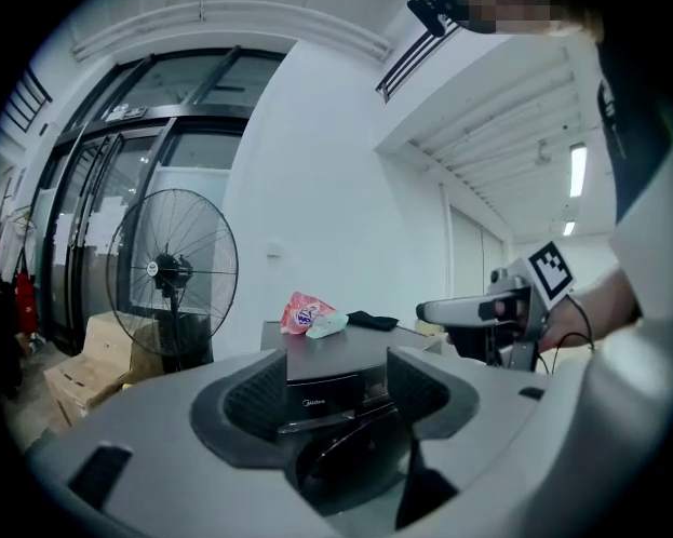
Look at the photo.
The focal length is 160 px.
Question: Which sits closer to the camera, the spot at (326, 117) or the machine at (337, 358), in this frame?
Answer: The machine at (337, 358) is closest.

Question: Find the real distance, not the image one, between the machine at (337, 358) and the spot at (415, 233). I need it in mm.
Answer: ~1519 millimetres

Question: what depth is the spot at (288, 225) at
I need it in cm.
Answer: The depth is 107.5 centimetres.

